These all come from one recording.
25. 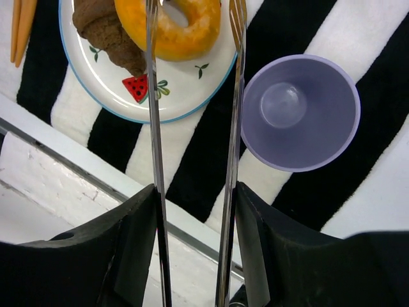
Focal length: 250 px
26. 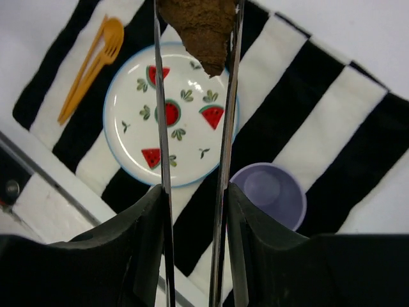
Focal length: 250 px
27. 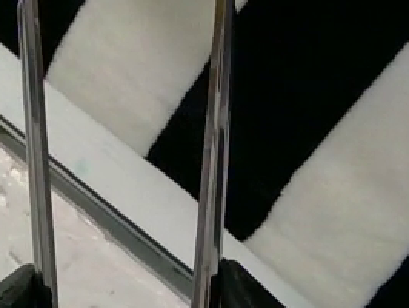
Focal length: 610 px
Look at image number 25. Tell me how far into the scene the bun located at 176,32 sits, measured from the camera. 8.4 inches
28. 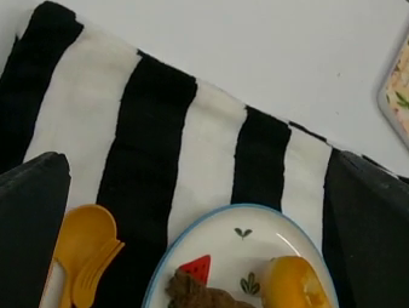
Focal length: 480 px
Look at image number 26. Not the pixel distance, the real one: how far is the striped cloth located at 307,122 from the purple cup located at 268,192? 4.1 inches
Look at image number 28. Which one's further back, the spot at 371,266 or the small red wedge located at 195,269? The small red wedge located at 195,269
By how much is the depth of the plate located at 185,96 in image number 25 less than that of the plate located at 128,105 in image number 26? 4.0 inches
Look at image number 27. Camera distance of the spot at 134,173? 11.6 inches
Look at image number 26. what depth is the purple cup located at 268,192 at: 13.3 inches
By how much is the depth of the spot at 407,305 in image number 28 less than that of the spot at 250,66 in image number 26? 9.7 inches
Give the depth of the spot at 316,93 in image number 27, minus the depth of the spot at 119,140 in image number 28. -4.1 inches
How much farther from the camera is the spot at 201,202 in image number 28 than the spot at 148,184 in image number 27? 3.9 inches
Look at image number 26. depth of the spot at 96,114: 15.6 inches
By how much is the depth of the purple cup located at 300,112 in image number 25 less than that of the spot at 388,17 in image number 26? 1.8 inches
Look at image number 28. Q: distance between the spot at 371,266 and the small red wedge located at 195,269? 10.5 inches
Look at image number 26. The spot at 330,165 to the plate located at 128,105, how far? 11.5 inches
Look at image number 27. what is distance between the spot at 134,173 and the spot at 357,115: 4.2 inches
